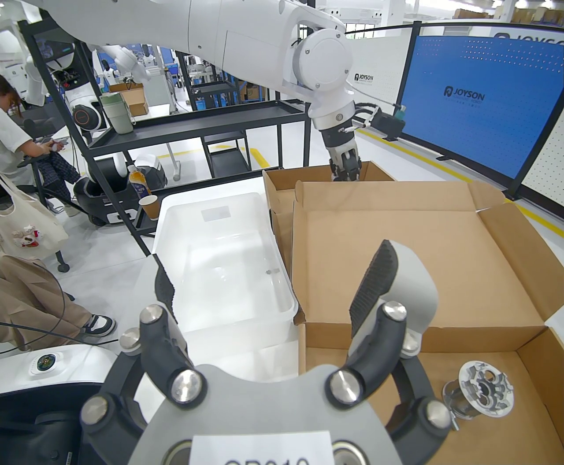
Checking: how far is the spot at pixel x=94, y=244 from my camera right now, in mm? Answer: 1413 mm.
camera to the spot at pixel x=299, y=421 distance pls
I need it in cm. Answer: 5.1 cm.
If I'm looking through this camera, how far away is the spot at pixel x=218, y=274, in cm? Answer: 40.5 cm.
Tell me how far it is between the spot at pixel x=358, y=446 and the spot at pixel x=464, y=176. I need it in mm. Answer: 2312 mm.
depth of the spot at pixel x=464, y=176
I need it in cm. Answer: 168.6 cm.
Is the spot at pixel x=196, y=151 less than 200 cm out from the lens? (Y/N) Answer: N.
